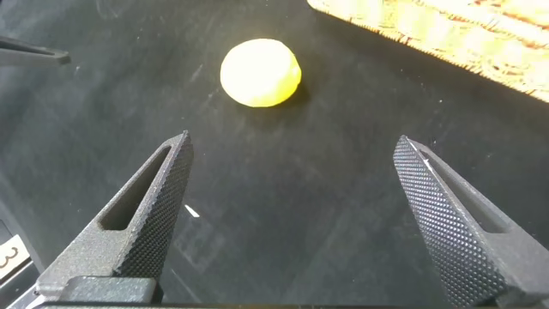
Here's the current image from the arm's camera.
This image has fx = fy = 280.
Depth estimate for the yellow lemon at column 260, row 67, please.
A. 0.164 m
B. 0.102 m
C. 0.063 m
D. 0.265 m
D
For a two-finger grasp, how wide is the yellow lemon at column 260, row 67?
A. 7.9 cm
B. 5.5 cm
A
